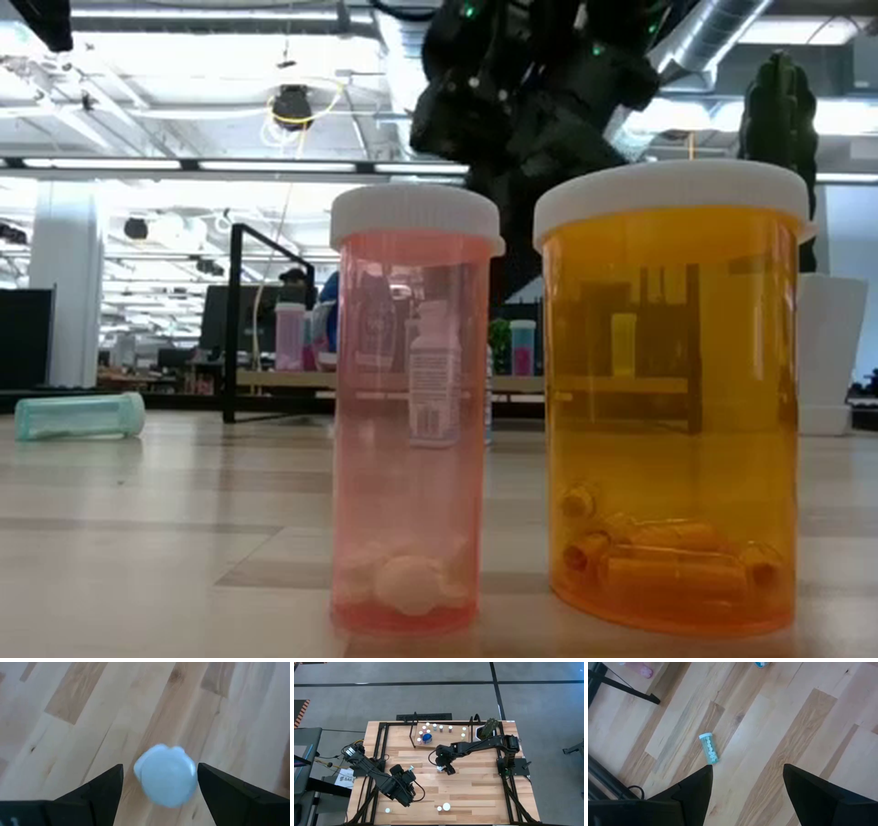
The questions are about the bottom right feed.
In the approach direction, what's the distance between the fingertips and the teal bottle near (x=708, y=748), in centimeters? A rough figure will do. About 19 cm along the axis.
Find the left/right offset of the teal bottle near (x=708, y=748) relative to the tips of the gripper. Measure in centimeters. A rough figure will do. For the teal bottle near (x=708, y=748): 6 cm left.
